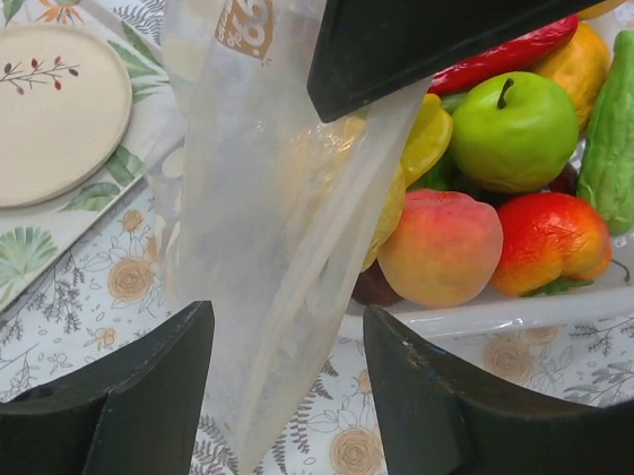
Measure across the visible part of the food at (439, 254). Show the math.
Real span ≈ 7.2 cm
Opposite edges: (416, 302), (469, 196)
Span in pixels = √((469 − 416)² + (302 − 196)²) = 119 px
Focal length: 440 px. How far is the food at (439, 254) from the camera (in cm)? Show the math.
Depth = focal length × real span / span in pixels = 440 × 7.2 / 119 = 26.6 cm
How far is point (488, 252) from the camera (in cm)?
25.5
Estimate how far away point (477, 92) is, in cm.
29.6
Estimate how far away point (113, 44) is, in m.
0.46
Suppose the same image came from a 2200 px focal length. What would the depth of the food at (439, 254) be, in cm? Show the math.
Depth = focal length × real span / span in pixels = 2200 × 7.2 / 119 = 133.1 cm
